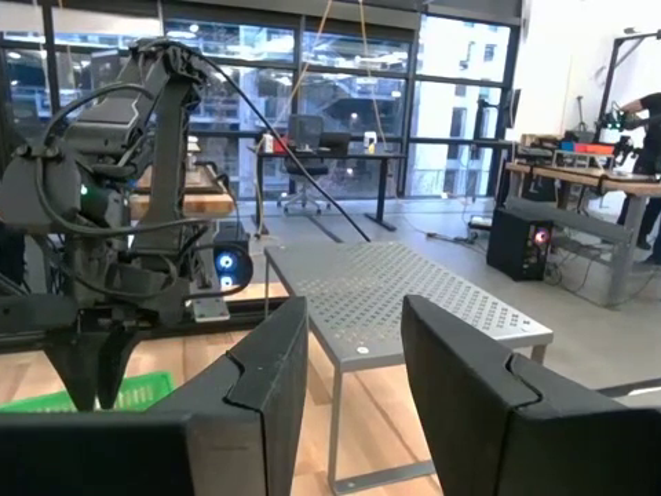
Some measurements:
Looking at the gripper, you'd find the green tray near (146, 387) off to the left in this shot.
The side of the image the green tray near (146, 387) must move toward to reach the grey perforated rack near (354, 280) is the right.
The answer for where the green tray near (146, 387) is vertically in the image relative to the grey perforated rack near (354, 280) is down.
